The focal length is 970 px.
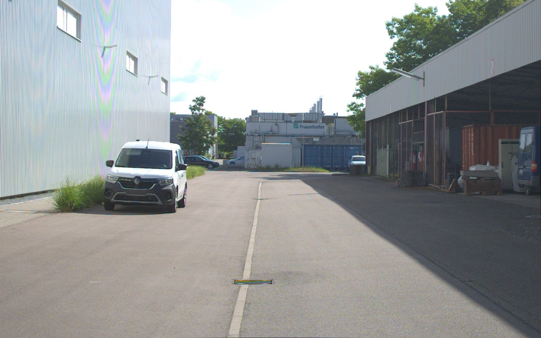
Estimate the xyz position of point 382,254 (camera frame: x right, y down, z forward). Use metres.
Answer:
(1.73, 1.35, 14.75)

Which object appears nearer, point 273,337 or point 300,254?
point 273,337

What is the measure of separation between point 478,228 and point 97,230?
750 centimetres

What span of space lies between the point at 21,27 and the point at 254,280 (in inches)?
658

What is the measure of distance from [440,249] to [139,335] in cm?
799

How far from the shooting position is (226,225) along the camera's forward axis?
21002 mm

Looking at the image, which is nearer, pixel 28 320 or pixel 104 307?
pixel 28 320

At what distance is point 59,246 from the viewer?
1543cm

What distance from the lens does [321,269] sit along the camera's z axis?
13.2 metres

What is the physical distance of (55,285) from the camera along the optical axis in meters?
11.1

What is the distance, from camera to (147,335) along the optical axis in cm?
830

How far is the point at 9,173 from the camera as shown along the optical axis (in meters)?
25.8

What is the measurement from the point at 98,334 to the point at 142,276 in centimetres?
386

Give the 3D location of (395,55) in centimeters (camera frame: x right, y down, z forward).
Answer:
(974, -847, 7438)

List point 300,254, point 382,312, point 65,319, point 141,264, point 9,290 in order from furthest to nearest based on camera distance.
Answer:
point 300,254, point 141,264, point 9,290, point 382,312, point 65,319

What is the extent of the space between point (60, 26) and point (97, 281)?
70.3 feet

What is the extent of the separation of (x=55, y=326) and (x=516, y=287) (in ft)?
17.0

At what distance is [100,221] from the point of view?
802 inches

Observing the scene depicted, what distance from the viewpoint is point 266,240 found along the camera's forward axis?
1781cm

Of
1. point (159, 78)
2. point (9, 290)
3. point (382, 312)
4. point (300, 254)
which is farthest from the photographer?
point (159, 78)

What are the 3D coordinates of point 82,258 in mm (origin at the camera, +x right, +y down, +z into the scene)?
(-2654, 1321, 13746)

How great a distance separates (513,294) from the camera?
10.3 m

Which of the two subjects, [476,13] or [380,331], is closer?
[380,331]
